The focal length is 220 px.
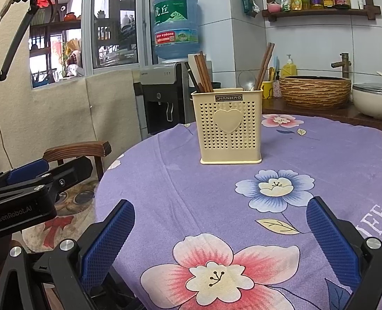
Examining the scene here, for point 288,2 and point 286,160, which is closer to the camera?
point 286,160

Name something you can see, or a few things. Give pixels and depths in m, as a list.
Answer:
- pan [379,102]: 0.564 m
- basket sink [314,90]: 0.786 m
- purple flowered cloth [292,182]: 0.347 m

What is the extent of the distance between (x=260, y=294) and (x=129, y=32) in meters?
1.45

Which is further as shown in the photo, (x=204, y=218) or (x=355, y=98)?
(x=355, y=98)

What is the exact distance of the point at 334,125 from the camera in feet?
1.94

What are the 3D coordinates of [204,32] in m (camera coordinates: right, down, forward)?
(0.062, -0.712, 1.103)

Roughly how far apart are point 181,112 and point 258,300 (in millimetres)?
991

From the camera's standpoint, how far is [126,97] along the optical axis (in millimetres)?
1193

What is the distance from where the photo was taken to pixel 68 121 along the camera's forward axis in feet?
3.19

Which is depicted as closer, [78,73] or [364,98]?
[364,98]

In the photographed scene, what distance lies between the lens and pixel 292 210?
0.917ft

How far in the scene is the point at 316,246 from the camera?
0.20m

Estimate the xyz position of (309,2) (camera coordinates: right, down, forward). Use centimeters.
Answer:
(66.8, -89.3, 87.6)

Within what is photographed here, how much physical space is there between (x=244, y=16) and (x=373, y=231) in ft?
4.05

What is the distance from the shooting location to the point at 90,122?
106.6 cm

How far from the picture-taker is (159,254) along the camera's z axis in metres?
0.24

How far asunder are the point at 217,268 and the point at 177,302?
60 millimetres

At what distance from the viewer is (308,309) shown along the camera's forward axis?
5.37 inches
